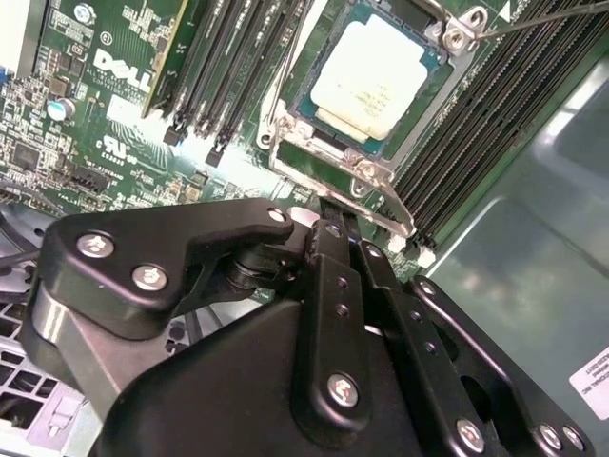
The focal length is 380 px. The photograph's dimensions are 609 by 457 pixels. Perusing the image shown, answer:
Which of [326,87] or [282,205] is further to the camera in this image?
[282,205]

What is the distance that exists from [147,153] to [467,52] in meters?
0.16

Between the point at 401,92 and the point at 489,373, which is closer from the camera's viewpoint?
the point at 489,373

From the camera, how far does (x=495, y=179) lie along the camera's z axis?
0.674ft

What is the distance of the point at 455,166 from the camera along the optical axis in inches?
7.87

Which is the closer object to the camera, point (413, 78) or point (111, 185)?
point (413, 78)

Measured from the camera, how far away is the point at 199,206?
3.88 inches

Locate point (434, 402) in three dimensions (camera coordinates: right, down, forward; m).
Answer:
(0.024, 0.033, 0.069)

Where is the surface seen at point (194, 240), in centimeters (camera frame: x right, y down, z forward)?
(-2.5, 0.3, 8.5)

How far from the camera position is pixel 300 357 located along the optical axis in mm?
70

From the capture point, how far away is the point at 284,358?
7.2 centimetres

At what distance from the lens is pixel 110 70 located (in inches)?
6.82

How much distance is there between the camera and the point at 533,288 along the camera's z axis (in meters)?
0.16

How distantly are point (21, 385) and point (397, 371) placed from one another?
0.679 feet

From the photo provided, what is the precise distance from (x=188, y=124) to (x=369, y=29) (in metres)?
0.09

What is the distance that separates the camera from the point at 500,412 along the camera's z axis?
3.52 inches

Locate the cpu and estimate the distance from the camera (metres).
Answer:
(375,81), 0.171 metres
